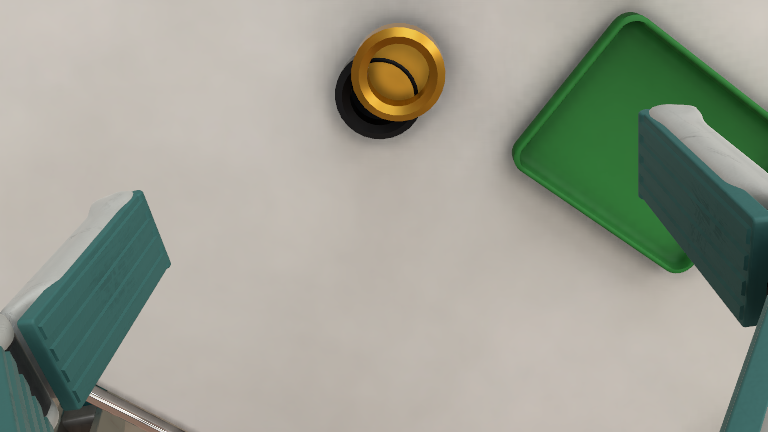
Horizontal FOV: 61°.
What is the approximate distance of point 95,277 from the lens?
15.1 centimetres

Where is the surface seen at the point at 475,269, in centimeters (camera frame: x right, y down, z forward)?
(5.7, 3.3, 41.1)

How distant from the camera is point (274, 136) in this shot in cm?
37.9

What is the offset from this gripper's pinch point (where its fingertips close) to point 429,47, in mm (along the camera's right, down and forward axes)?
(21, -79, 154)

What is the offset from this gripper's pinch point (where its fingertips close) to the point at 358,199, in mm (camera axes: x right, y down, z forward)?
(-16, -6, 221)

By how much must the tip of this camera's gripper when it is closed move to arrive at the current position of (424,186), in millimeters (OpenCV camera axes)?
(23, -13, 216)

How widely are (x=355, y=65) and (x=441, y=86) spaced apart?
45mm

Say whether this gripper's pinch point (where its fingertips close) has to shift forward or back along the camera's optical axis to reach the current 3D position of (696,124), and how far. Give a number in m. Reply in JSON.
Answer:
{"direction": "back", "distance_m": 0.022}

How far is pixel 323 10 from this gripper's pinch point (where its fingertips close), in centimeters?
20.8

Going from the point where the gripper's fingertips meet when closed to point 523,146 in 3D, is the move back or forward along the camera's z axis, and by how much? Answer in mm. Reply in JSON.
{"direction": "forward", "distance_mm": 188}

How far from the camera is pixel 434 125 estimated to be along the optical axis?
373mm

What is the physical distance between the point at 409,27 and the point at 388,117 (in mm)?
46

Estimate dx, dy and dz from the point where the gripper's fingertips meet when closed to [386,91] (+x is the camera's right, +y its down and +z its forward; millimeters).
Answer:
(0, -62, 178)

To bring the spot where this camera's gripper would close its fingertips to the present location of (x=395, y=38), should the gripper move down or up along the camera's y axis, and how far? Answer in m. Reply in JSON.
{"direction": "up", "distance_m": 0.083}

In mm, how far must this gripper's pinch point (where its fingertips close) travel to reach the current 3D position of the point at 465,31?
206

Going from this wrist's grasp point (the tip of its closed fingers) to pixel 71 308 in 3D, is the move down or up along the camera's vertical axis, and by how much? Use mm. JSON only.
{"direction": "down", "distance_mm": 24}

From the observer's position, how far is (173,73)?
366 millimetres

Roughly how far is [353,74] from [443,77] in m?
0.046

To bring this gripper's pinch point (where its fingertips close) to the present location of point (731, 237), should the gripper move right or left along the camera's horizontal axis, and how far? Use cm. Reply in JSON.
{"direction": "right", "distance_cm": 6.4}

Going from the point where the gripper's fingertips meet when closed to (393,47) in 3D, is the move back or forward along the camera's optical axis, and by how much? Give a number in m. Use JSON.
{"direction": "forward", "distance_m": 0.168}
